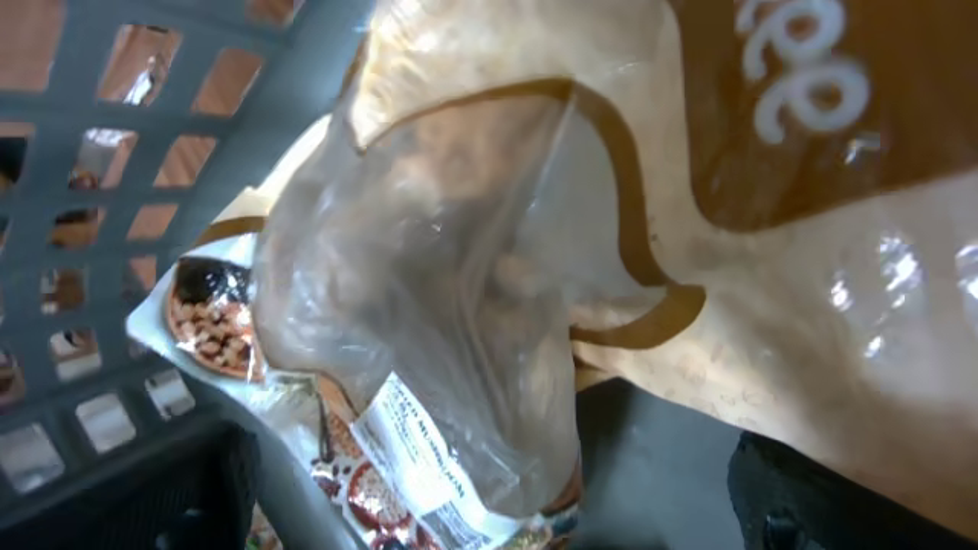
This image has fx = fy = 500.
### How far in front of the end effector tip, along its axis, is the smaller nut packet at (214, 330) (millimetres)? Answer in JSON.
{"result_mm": 58}

### Do you need to move left to be aligned with the big brown snack bag at (795, 229)? Answer in JSON.
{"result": false}

### Which way, up or down in the wrist camera picture, should the jaws move so they point straight at the big brown snack bag at (795, 229)? Answer in JSON.
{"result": "up"}

### How far in the gripper's pointing direction does the big brown snack bag at (795, 229) lie beyond the fingertips (millimetres)? Answer in JSON.
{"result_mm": 25}

### How far sideways must you move the gripper to be aligned with the smaller nut packet at (214, 330) (millimetres)? Answer in JSON. Count left as positive.
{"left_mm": 85}

